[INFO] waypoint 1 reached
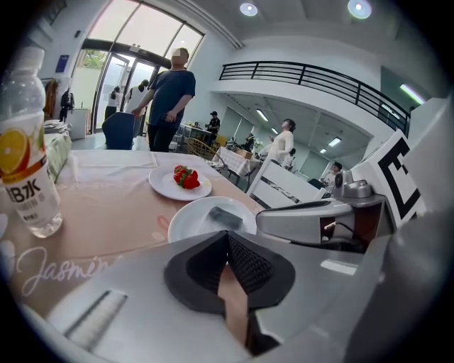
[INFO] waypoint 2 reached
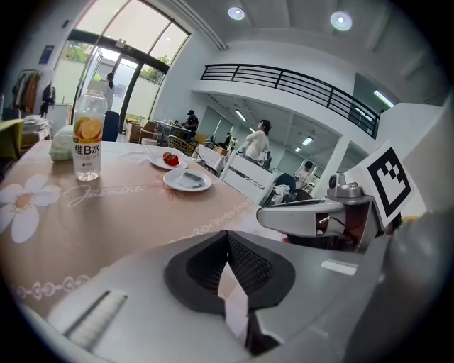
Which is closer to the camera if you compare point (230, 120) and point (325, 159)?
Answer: point (325, 159)
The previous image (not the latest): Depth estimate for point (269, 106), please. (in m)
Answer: 3.35
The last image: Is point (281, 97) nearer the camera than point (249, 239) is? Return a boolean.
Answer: false
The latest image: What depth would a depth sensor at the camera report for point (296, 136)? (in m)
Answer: 3.69
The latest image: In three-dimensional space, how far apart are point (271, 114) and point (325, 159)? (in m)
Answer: 3.05
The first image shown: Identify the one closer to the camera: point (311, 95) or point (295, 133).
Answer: point (311, 95)
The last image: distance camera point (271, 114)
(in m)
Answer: 3.25
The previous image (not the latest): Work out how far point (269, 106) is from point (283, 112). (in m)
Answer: 0.58
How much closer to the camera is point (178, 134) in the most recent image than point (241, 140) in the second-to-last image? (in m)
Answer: 2.26
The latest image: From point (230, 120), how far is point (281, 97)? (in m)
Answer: 3.29
